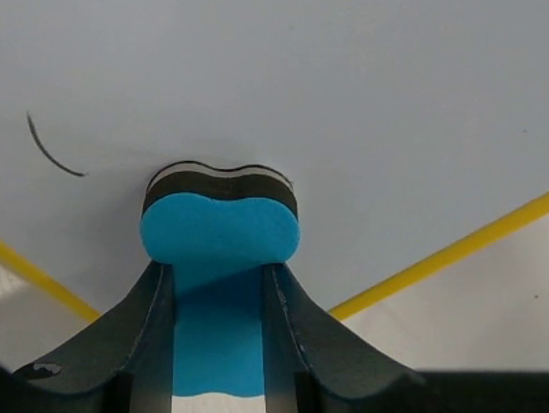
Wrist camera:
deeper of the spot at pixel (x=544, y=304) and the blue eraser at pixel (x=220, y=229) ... The spot at pixel (x=544, y=304)
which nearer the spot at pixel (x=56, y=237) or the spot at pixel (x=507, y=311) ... The spot at pixel (x=56, y=237)
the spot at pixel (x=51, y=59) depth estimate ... 13.1 centimeters
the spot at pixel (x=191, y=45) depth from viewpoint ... 12.6 centimeters
